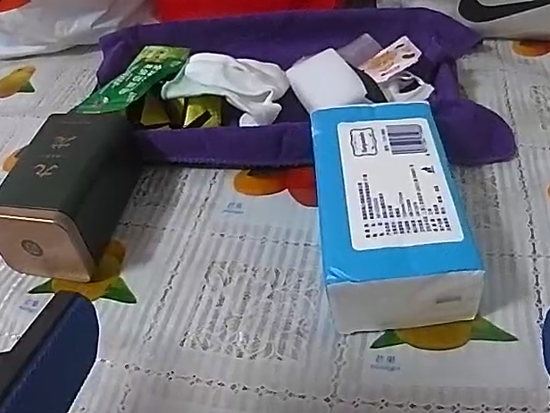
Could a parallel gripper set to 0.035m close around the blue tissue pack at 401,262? no
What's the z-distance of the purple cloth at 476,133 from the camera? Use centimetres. The purple cloth at 476,133 sits about 42.8cm away.
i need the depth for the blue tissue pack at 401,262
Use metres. Roughly 0.293m.
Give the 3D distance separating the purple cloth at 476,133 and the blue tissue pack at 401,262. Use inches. I get 6.8in.
